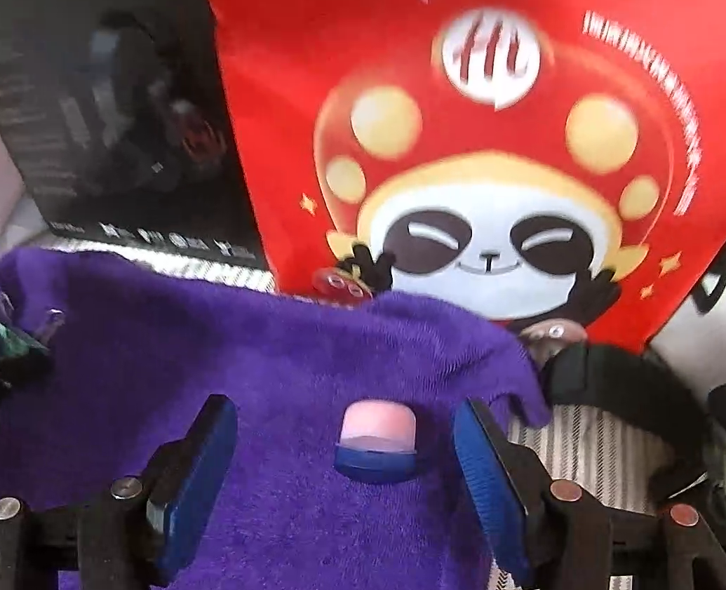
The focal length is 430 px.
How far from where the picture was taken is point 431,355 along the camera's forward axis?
19.3 cm

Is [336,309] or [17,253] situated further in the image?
[17,253]

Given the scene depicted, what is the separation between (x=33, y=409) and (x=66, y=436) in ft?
0.118

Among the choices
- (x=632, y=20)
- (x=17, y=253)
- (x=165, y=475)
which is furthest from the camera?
(x=17, y=253)

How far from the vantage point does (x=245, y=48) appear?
0.138 m

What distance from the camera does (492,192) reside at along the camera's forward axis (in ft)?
0.523

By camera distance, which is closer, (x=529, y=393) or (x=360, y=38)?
(x=360, y=38)

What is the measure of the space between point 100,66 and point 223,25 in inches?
3.45

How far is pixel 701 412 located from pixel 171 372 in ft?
0.947

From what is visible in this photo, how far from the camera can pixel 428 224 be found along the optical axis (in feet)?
0.585

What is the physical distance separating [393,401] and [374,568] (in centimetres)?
7.8

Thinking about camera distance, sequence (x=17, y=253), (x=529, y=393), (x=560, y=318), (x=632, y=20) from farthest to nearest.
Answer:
(x=17, y=253) → (x=560, y=318) → (x=529, y=393) → (x=632, y=20)

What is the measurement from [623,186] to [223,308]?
193 mm

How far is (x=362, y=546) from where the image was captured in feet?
0.548

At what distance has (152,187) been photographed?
228 millimetres

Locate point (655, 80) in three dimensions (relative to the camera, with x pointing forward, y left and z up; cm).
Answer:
(10.8, -10.0, 7.2)

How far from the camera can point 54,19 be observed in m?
0.142

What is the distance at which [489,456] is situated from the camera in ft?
0.289

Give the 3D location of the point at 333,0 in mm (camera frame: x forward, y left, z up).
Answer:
(119, 9, 98)

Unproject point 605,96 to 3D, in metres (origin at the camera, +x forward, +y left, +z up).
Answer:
(0.119, -0.083, 0.067)

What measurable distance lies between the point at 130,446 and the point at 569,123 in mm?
247

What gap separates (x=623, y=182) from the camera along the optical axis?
13.9cm
